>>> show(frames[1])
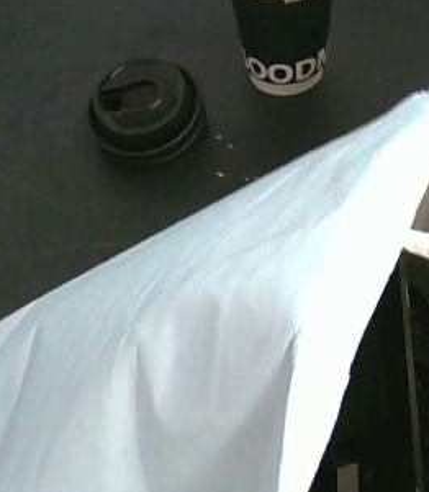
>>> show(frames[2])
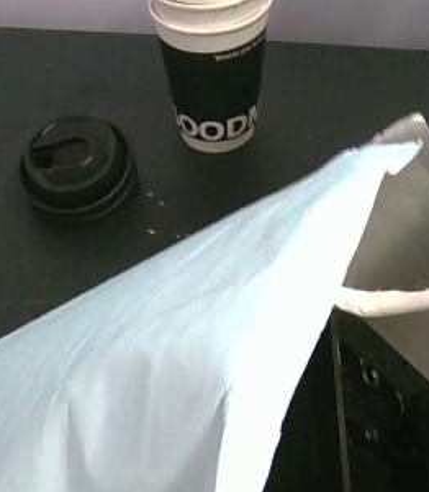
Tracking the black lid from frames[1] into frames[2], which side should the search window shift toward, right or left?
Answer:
Left
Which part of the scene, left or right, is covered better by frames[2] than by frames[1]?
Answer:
Right
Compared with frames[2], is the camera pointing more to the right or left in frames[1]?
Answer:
Left
